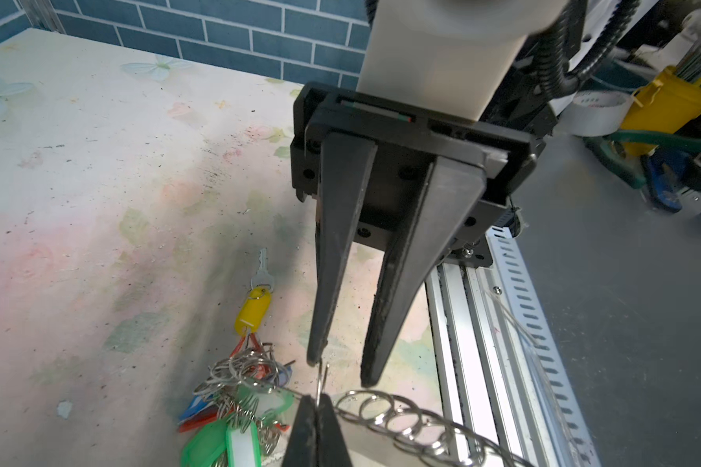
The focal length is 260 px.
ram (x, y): ram not found
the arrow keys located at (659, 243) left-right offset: not found
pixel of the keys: (252, 307)
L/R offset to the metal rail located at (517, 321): right 22.8 cm
